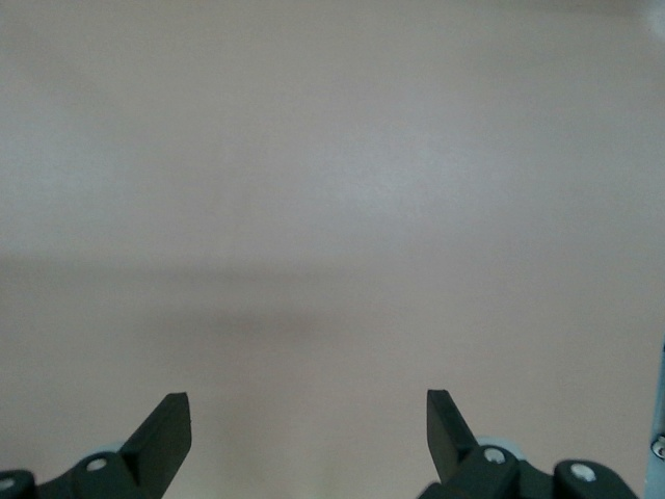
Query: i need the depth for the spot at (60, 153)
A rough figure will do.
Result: About 26 inches.
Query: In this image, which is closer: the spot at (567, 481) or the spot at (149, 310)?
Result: The spot at (567, 481).
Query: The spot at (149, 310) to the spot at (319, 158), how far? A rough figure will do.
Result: About 15 inches.
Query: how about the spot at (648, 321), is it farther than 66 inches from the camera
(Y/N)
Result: N.
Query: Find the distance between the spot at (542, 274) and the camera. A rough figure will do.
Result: About 26 inches.
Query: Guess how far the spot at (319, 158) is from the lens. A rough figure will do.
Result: About 26 inches.
